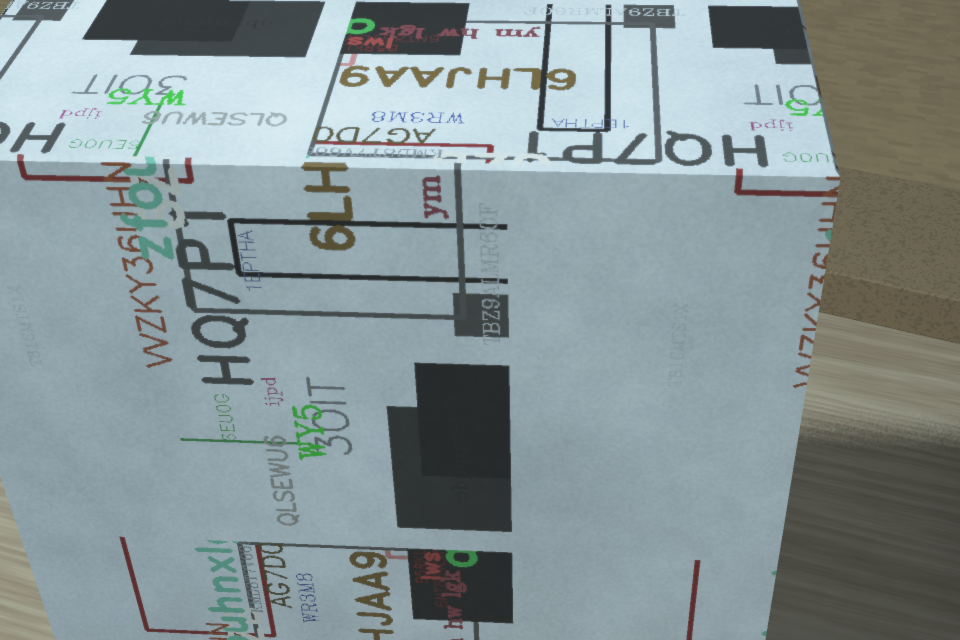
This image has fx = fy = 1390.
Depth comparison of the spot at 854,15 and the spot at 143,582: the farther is the spot at 854,15.
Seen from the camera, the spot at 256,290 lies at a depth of 242 mm.
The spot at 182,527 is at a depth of 282 mm.
